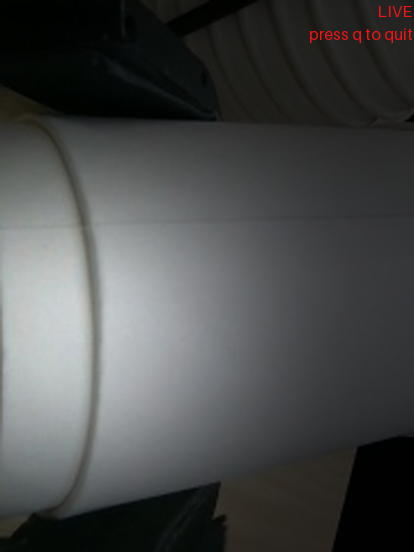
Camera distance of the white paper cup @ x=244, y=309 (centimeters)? 7 centimetres.
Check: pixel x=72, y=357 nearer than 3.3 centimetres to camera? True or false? False.
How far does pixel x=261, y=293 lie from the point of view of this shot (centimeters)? 7 centimetres.
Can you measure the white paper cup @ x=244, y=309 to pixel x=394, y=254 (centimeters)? 3 centimetres.
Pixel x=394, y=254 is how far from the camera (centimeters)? 8 centimetres.
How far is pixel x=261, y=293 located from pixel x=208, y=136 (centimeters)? 3 centimetres.
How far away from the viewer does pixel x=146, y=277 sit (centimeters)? 6 centimetres.
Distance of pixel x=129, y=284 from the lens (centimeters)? 6 centimetres.
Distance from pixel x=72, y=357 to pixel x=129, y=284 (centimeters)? 1 centimetre.
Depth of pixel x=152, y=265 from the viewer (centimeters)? 6 centimetres.
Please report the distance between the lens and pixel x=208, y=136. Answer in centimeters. 8 centimetres.
